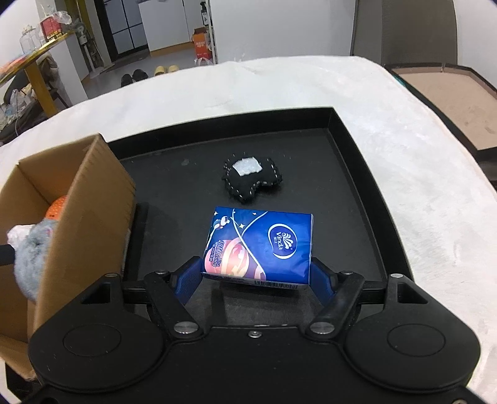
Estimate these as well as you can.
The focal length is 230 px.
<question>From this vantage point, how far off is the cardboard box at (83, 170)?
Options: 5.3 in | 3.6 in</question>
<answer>5.3 in</answer>
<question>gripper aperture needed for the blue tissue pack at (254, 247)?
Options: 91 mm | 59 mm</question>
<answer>59 mm</answer>
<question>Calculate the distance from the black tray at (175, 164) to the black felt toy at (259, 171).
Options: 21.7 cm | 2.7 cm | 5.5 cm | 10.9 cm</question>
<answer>10.9 cm</answer>
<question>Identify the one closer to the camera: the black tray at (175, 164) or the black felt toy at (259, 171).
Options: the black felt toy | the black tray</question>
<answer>the black felt toy</answer>
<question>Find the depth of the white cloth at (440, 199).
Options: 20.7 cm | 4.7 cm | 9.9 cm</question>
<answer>20.7 cm</answer>
